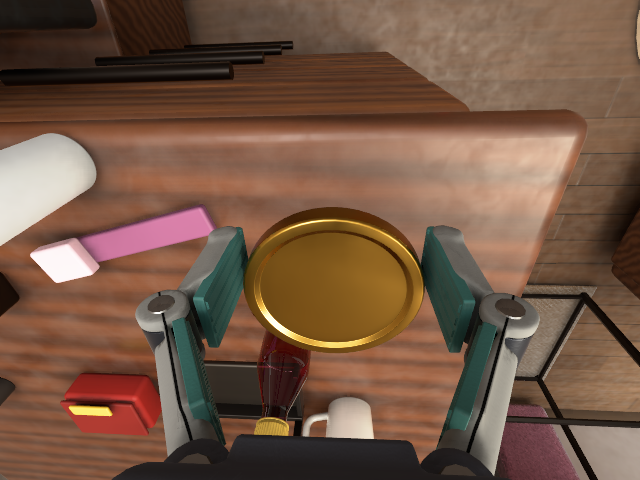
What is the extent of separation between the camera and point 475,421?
0.071m

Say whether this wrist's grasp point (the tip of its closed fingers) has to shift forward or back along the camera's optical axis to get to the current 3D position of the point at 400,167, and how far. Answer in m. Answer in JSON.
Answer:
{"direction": "forward", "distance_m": 0.175}

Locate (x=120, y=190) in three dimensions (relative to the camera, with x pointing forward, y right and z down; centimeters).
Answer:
(34.4, -21.0, -5.2)

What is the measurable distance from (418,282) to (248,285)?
0.229ft

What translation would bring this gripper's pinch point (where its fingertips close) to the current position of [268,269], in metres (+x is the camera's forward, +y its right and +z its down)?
(-0.002, -0.027, 0.004)

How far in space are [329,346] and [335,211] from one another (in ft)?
0.233

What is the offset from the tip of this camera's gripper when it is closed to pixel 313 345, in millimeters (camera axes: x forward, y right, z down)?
(20, -9, 42)

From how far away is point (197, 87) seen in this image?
1.713 ft

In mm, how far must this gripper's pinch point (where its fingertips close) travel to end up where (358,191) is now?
202

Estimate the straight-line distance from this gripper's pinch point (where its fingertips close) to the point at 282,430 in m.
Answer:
0.198

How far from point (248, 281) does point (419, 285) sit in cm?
7.0

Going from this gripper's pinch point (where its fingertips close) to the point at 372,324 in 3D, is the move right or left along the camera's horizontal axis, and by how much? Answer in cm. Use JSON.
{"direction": "right", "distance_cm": 1.8}

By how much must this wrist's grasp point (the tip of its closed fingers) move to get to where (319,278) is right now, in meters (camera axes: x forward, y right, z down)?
(-0.001, -0.006, 0.008)

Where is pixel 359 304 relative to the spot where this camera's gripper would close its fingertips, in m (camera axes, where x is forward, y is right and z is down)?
(0.006, 0.012, 0.020)

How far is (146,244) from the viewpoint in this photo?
366mm

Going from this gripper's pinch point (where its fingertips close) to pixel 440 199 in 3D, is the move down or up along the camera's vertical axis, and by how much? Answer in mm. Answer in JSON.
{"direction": "up", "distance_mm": 49}

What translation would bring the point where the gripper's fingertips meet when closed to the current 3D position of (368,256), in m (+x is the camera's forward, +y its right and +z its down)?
(-0.009, 0.013, -0.002)

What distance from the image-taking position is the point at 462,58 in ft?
3.563

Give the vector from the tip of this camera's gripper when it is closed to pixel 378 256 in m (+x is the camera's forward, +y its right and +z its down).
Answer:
(-0.009, 0.017, -0.002)

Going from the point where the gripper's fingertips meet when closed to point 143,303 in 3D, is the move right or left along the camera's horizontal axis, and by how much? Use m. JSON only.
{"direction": "left", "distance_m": 0.059}
